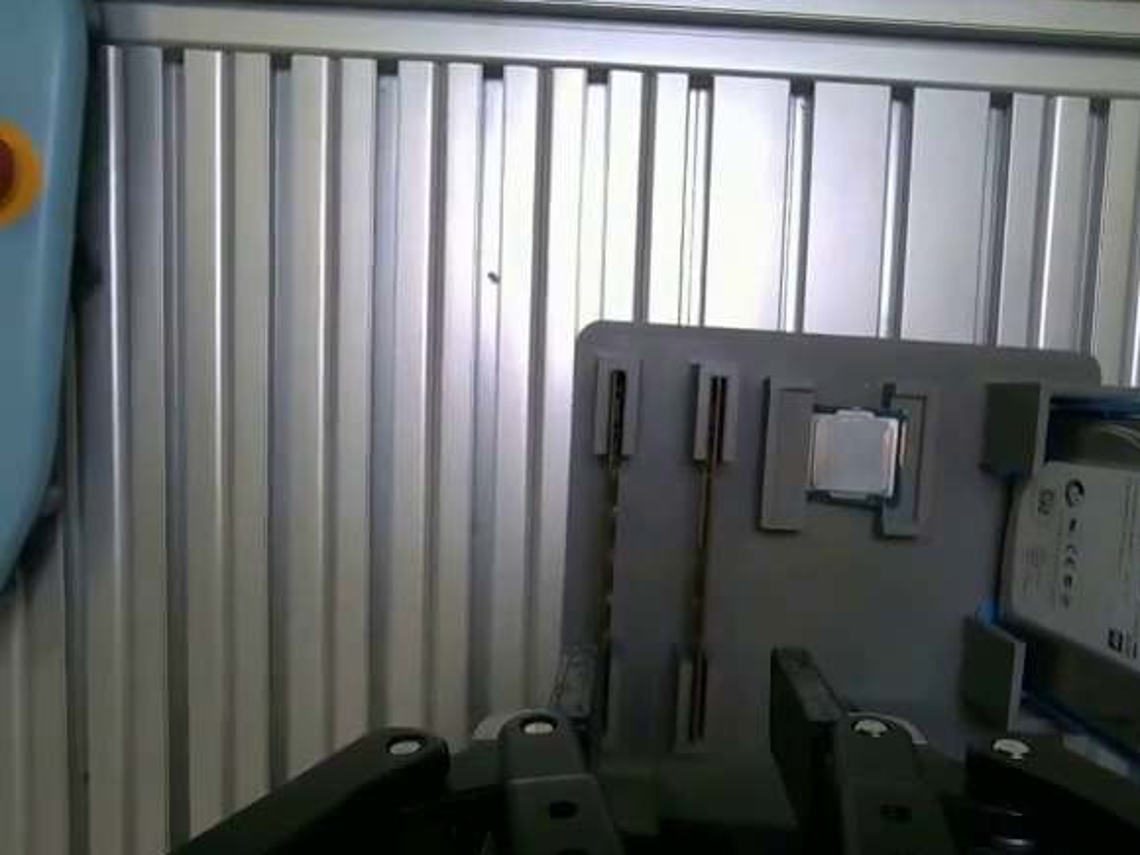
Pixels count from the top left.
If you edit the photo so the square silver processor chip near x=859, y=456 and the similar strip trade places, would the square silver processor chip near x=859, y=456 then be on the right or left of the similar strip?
left
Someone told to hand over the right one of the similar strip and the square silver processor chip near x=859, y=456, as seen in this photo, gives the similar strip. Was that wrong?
yes
